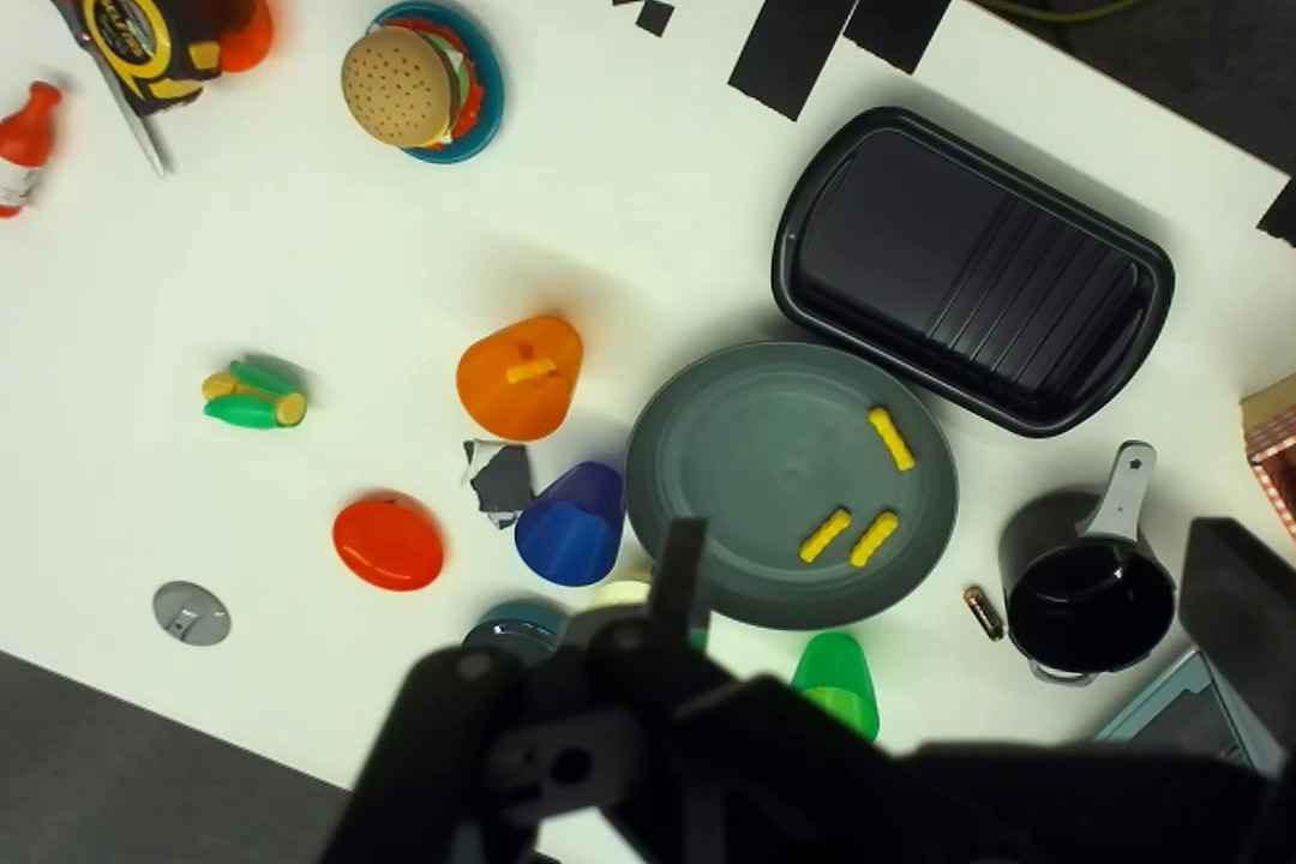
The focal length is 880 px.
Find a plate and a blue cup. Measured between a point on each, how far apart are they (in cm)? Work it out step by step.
Plate: pixel (744, 456), depth ≈ 67.9 cm
Blue cup: pixel (568, 538), depth ≈ 64.9 cm
Difference in the image plane ≈ 14.2 cm
Depth difference = 67.9 - 64.9 = 3.0 cm
Total distance = √(difference in the image plane² + depth difference²) = √(14.2² + 3.0²) = 14.5 cm
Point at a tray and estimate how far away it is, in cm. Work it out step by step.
Location: (912, 227)
Edges: (795, 185), (1138, 369)
Span in pixels = √((1138 - 795)² + (369 - 185)²) = 389 px
True span ≈ 25.8 cm
Depth = focal length × true span / span in pixels = 880 × 25.8 / 389 = 58.4 cm
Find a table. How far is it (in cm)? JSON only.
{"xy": [623, 217], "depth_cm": 60.6}
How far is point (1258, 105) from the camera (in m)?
1.184
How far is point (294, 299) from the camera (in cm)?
66.3
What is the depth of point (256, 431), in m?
0.724
